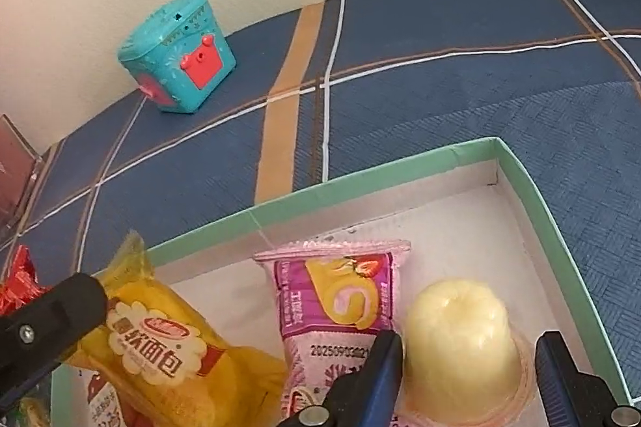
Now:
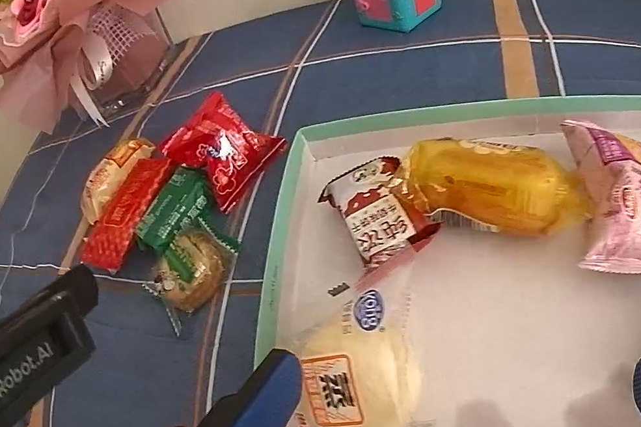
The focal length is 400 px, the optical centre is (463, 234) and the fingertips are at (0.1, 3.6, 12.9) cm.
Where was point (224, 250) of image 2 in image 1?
[44, 420]
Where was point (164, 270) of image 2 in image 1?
out of view
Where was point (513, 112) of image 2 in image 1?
[234, 232]
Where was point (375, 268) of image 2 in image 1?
out of view
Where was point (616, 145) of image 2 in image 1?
[300, 300]
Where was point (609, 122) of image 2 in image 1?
[370, 210]
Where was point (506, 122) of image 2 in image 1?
[227, 248]
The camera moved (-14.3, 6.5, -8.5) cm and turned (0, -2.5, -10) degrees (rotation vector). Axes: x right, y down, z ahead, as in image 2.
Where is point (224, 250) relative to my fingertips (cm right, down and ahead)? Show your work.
Match in image 1: (44, 420)
Lens distortion: too large to triangulate
Depth by eye ≈ 23.8 cm
Right of the camera ≈ -16.3 cm
Down from the camera ≈ 1.1 cm
From the fingertips = (right, down, depth) - fingertips = (-16.3, 1.1, 23.8) - (0.1, 3.6, 12.9) = (-16.4, -2.5, 10.9) cm
Would closing now pinch that exact spot? no
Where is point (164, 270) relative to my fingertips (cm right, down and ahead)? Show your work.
Match in image 1: out of view, so can't triangulate
Depth by eye ≈ 22.0 cm
Right of the camera ≈ -20.7 cm
Down from the camera ≈ 2.5 cm
From the fingertips = (right, down, depth) - fingertips = (-20.7, 2.5, 22.0) - (0.1, 3.6, 12.9) = (-20.8, -1.1, 9.1) cm
Would closing now pinch that exact spot? no
